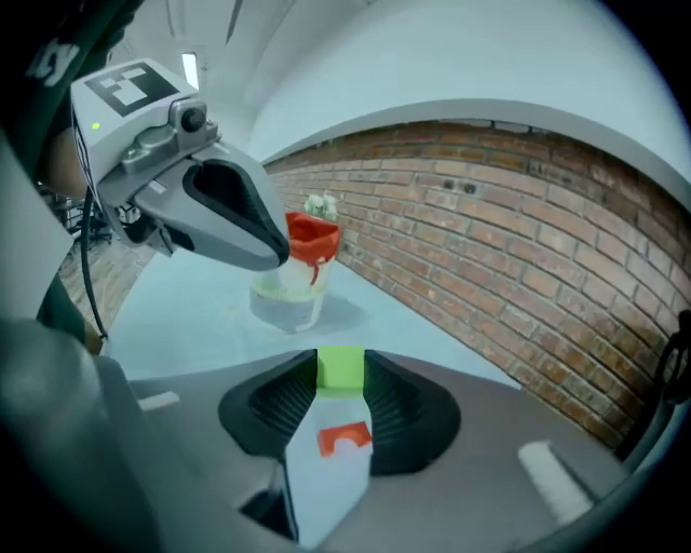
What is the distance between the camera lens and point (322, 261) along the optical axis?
28.7 cm

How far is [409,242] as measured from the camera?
0.569m

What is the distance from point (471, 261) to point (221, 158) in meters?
0.576

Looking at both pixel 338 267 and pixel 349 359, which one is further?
pixel 338 267

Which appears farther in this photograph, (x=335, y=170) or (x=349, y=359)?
(x=335, y=170)

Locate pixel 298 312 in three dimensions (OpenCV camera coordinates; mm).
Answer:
(-88, 80, 312)

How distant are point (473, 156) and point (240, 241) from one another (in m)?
0.649

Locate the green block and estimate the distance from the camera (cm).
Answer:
(341,367), 10.7 cm

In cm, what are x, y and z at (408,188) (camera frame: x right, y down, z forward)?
(24.8, -31.7, 55.6)

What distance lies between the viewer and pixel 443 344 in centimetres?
41.0

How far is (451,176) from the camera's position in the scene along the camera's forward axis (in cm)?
43.2

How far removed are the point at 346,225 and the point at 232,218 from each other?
76.7cm

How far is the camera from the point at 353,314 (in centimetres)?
45.2

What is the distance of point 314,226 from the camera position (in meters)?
0.363

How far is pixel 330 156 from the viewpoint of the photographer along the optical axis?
893mm

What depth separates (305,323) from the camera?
13.30 inches

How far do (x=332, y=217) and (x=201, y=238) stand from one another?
676 mm

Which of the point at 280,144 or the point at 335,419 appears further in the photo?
the point at 280,144
